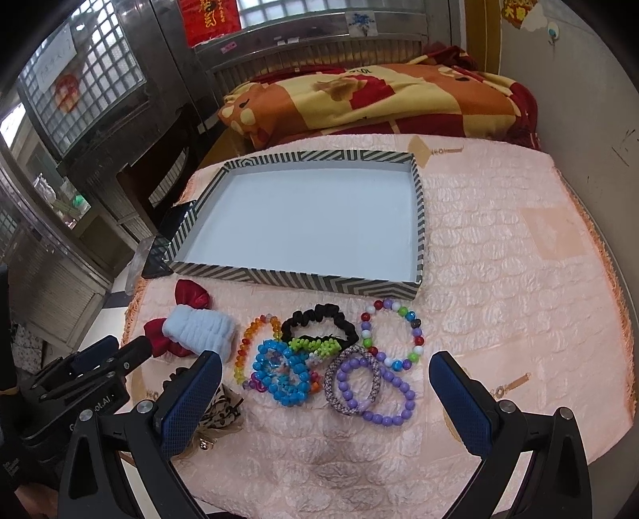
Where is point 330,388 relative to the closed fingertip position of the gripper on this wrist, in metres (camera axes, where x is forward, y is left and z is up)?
(0.079, -0.007, -0.058)

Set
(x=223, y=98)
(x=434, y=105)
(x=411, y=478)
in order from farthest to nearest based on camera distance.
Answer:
(x=223, y=98)
(x=434, y=105)
(x=411, y=478)

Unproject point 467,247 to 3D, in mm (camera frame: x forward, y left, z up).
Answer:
(258, -176, 42)

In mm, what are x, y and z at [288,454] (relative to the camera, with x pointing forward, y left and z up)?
(184, 31, -156)

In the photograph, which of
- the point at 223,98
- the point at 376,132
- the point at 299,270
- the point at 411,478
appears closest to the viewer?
the point at 411,478

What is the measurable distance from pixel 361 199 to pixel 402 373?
0.747 feet

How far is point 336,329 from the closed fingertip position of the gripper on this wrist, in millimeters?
111

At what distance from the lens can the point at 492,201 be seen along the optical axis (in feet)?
0.95

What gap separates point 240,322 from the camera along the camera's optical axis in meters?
0.26

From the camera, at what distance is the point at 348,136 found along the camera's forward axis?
1.207 ft

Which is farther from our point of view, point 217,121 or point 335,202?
point 217,121

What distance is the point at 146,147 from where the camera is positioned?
0.62 m

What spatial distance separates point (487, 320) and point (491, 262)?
0.257ft

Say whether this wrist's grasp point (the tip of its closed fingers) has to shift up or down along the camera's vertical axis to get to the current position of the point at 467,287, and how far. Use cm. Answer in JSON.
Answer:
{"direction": "up", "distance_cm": 3.2}

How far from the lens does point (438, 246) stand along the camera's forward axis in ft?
0.87

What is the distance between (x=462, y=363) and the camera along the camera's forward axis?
0.650 ft

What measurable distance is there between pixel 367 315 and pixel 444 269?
0.342 ft

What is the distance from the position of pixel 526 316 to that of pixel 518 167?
29.9 centimetres

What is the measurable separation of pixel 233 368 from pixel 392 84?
50.3cm

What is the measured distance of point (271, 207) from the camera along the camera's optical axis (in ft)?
1.12

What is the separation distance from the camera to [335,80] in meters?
0.37

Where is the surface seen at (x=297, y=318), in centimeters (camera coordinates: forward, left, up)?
(24.0, 2.4, -3.5)

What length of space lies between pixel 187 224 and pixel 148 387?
0.778 feet

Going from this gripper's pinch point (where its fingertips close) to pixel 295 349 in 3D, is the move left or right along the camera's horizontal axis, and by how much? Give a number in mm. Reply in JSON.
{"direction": "left", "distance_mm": 25}

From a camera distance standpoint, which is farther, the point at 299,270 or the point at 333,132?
the point at 333,132

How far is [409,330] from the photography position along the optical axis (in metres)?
0.23

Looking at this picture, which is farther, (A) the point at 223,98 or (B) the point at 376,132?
(A) the point at 223,98
